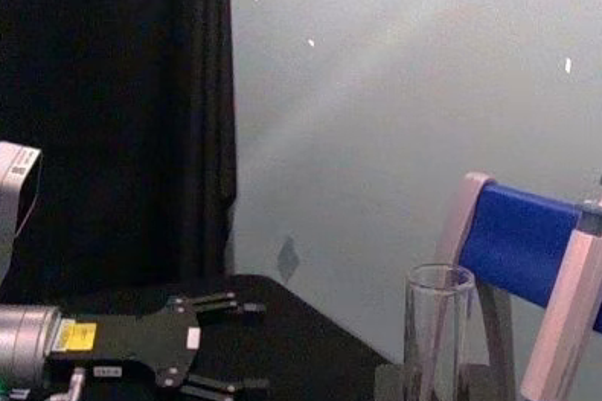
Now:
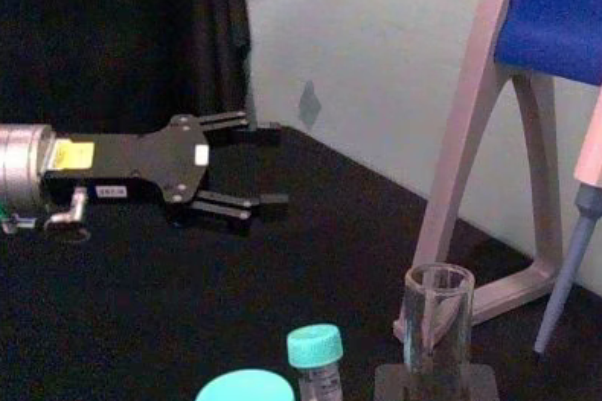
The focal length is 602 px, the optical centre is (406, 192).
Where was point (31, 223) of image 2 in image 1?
[23, 395]
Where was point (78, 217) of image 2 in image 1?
[75, 398]
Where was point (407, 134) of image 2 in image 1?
[379, 302]
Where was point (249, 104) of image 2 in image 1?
[229, 249]
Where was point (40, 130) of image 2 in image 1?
[50, 312]
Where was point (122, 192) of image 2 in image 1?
[117, 373]
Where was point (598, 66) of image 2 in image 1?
[544, 291]
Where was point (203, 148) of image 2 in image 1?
[195, 331]
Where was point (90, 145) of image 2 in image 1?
[93, 326]
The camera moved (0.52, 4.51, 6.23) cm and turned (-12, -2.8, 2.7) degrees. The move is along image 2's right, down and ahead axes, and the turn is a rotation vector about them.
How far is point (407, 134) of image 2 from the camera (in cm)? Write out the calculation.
In image 1: (379, 302)
Lens distortion: small
Without the rotation = (379, 302) rotated by (12, 2.8, -2.7) degrees = (411, 175)
Disparity in y = 175 - 134 = 41 px
Pixels from centre = 175 - 192 = -17 px
Depth = (focal length × move down - pixels from centre × move ahead) / disparity = (602 × 4.51 - (-17) × 6.23) / 41 = (2715.02 - (-105.91)) / 41 = 2820.93 / 41 = 68.8 cm
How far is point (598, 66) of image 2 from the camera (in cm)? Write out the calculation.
In image 1: (544, 291)
Lens distortion: small
Without the rotation = (544, 291) rotated by (12, 2.8, -2.7) degrees = (575, 157)
Disparity in y = 157 - 66 = 91 px
Pixels from centre = 157 - 192 = -35 px
Depth = (focal length × move down - pixels from centre × move ahead) / disparity = (602 × 4.51 - (-35) × 6.23) / 91 = (2715.02 - (-218.05)) / 91 = 2933.07 / 91 = 32.2 cm
